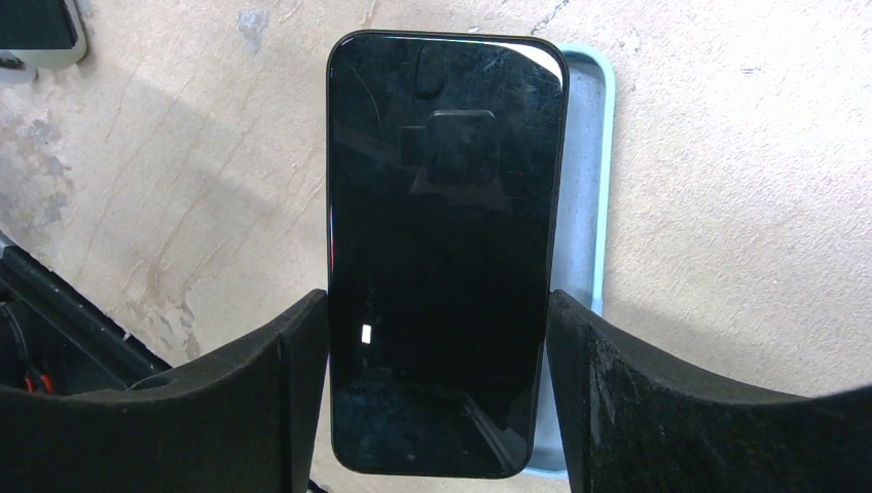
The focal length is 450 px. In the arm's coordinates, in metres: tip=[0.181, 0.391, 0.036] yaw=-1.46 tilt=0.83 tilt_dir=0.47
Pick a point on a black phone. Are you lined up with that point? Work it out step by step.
Black phone: pixel (446, 102)
Going straight down, the gripper lands at: (439, 299)
Gap right in the picture ≈ 0.007 m
Gap up in the picture ≈ 0.062 m
Picture right, in the arm's axes = (cos(yaw), sin(yaw)) = (cos(-1.46), sin(-1.46)) = (0.111, -0.994)
Picture up, in the arm's axes = (-sin(yaw), cos(yaw)) = (0.994, 0.111)
Move = gap right * picture right + gap up * picture up = 0.007 * (0.111, -0.994) + 0.062 * (0.994, 0.111) = (0.062, 0.000) m
New position = tip + move = (0.181, 0.391) + (0.062, 0.000) = (0.243, 0.391) m
Length of the move = sqrt(0.062^2 + 0.000^2) = 0.062 m
Lined up (within 0.02 m)? 0.062 >= 0.02, so no
